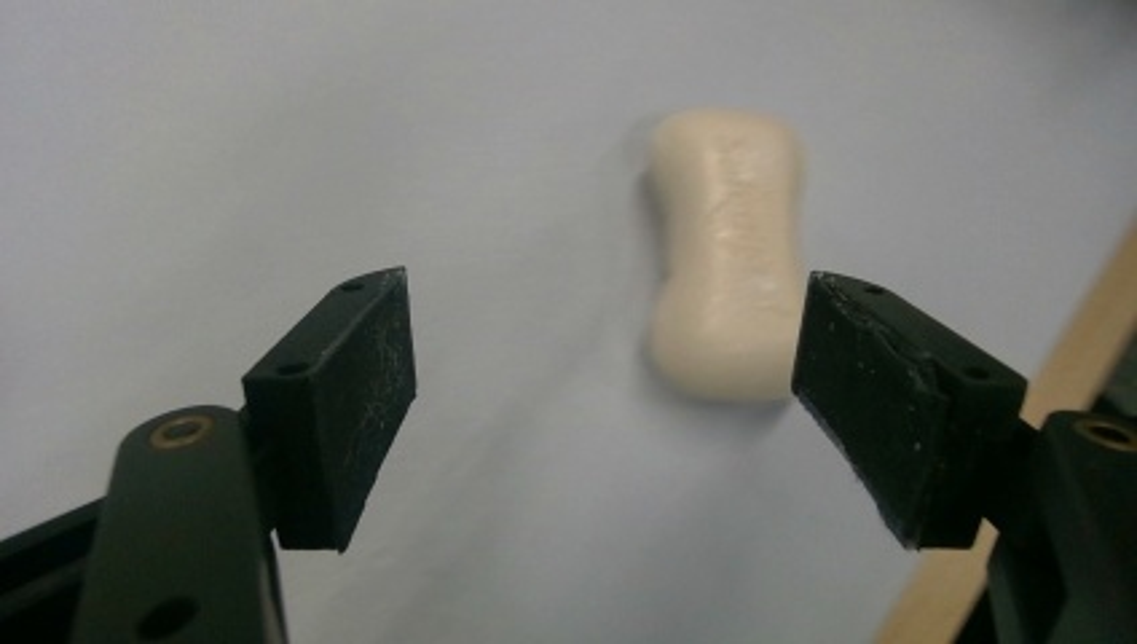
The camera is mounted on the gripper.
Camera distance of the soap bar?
0.173 metres
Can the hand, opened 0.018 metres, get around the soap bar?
no
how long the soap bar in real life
0.089 metres
